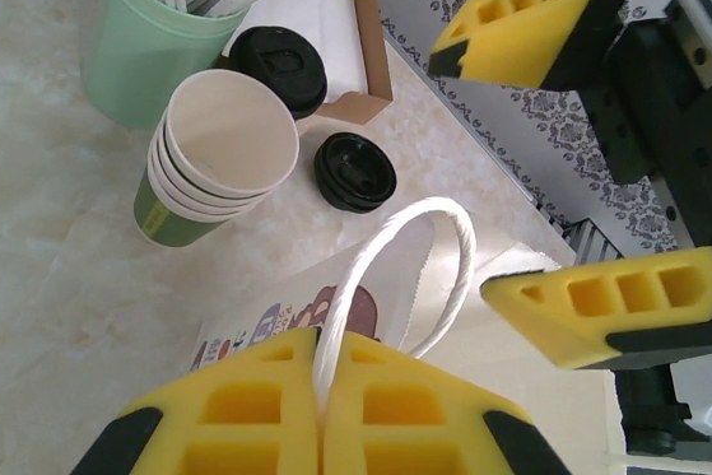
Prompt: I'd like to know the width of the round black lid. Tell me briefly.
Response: About 8.8 cm across.

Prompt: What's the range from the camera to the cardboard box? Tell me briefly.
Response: Looks like 64.8 cm.

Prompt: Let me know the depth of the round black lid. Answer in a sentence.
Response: That's 53.8 cm.

